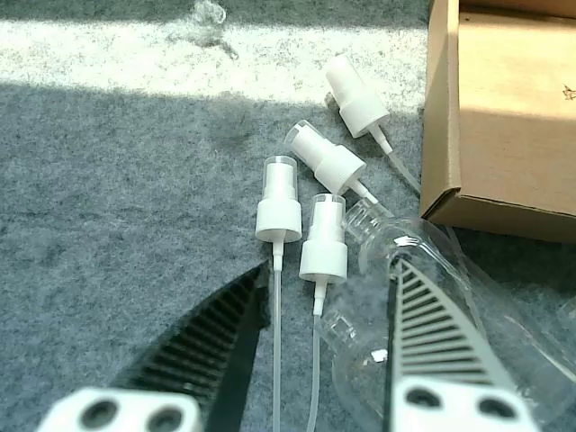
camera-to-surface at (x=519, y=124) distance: 225mm
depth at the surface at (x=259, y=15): 256mm
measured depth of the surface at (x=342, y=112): 218mm
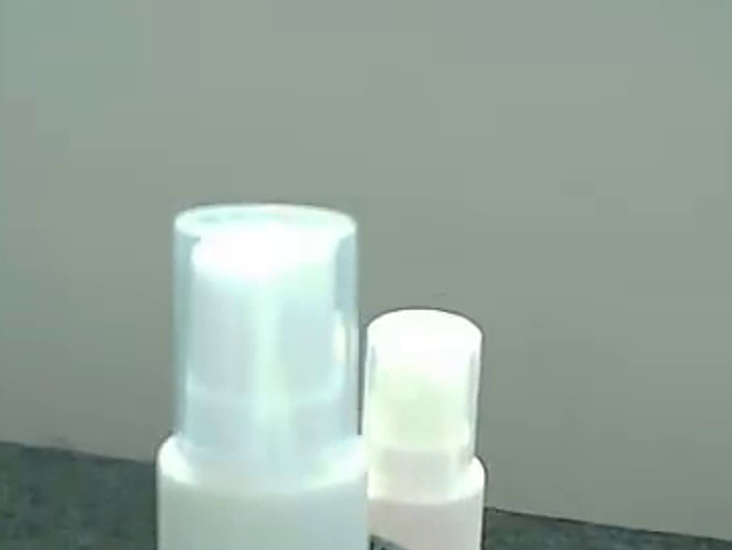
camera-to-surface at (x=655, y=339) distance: 324mm
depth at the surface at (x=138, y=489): 350mm
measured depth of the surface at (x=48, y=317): 361mm
